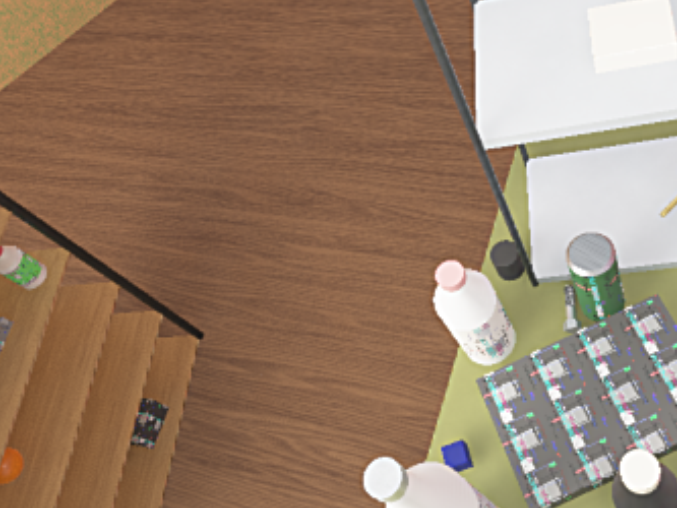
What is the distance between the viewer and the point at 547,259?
3.037 feet

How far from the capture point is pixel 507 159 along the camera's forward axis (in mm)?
1844

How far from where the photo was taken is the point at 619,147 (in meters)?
0.96

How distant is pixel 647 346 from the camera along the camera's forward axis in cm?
81.2

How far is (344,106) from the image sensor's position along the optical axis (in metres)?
2.14

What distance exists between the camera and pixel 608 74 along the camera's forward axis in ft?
2.18

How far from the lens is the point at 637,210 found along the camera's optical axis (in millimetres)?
907

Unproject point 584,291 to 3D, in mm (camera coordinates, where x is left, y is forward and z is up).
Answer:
(-268, 810, -42)

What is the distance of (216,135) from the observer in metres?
2.28

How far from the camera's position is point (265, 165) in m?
2.15
